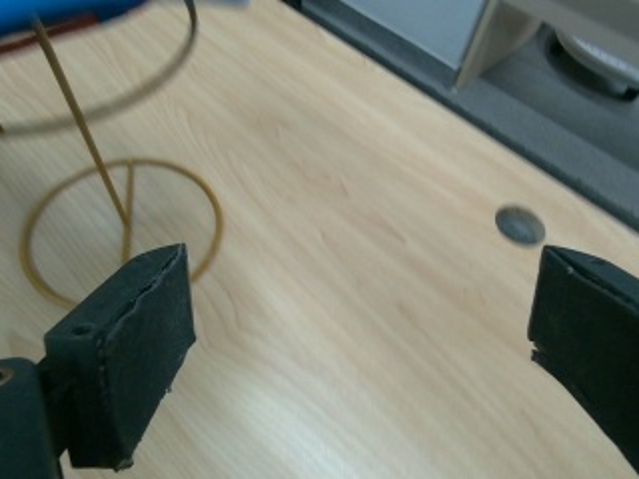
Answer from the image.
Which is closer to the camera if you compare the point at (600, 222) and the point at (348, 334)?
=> point at (348, 334)
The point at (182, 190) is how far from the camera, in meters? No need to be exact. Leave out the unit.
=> 0.39
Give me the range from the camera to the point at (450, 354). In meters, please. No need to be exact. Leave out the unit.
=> 0.33
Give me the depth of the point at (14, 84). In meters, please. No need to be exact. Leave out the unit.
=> 0.45
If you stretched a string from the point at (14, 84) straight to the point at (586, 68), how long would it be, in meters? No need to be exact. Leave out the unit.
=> 1.95
